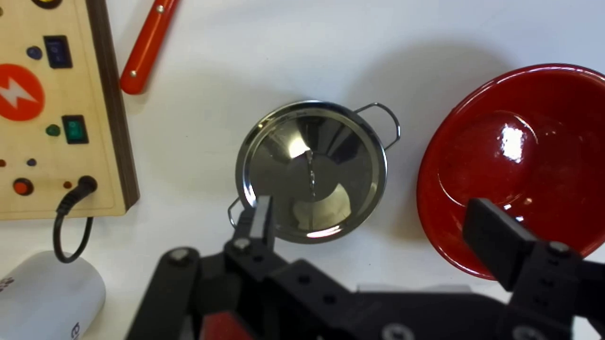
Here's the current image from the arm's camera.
Question: Tell me whether the lid at (314, 172) is closer to the camera than the red bowl at (515, 165). Reply YES or NO.
Answer: YES

Question: Tell me whether pixel (396, 148) is closer to the camera than pixel (328, 317). Reply YES or NO.
Answer: NO

Question: Tell me whether pixel (208, 87) is closer to the camera than pixel (262, 249). Reply YES or NO.
Answer: NO

Question: Give me the range from the camera to pixel (86, 220). A rough figure will do. Don't use digits.
Answer: thirty-one centimetres

Question: how far the red bowl at (515, 165) from pixel (396, 148)
A rough figure will do. Don't use digits.
Answer: eleven centimetres

Question: Is pixel (367, 64) in excess of 70 centimetres from the lens? Reply YES or NO.
Answer: NO

Question: What's the depth of pixel (546, 191) in this frame? A rough figure will do. Don't use digits.
Answer: thirty centimetres

